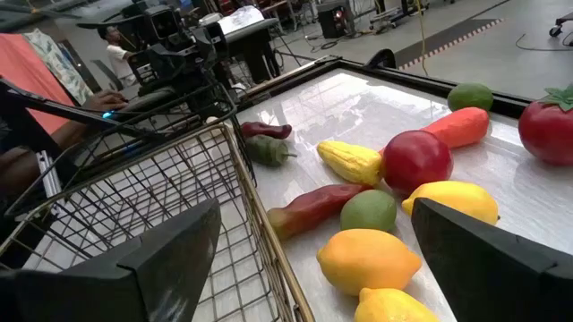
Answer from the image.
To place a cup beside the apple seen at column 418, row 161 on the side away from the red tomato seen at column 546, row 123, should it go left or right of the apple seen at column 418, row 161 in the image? Left.
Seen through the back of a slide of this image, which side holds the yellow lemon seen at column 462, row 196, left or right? Left.
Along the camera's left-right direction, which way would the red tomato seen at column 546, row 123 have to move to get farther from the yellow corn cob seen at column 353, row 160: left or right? Right.
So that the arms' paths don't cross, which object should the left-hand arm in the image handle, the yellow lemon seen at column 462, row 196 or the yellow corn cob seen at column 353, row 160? The yellow corn cob.
